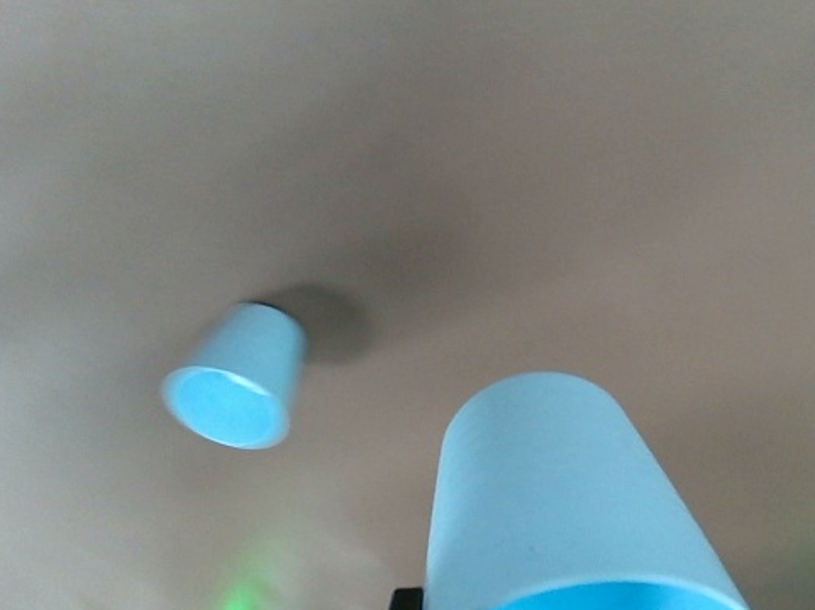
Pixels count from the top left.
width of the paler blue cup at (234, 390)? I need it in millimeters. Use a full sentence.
The real width of the paler blue cup at (234, 390) is roughly 99 millimetres.

